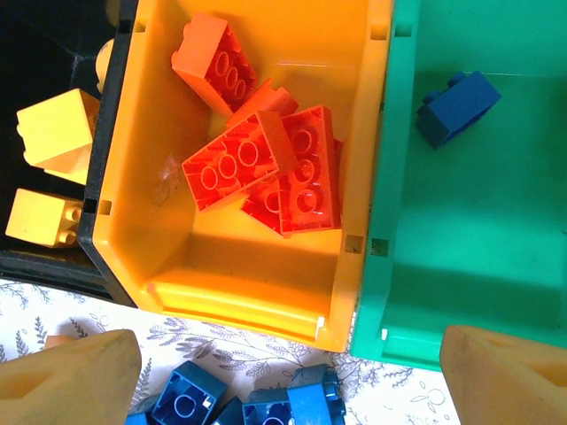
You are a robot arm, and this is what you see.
1. Suppose the picture is rotated 270 degrees clockwise. Is the green bin located at (x=462, y=266) then in the top or bottom half?
Top
2. If the camera rolled a full turn around its lens axis, which side of the image would the green bin located at (x=462, y=266) be on, left or right?
Right
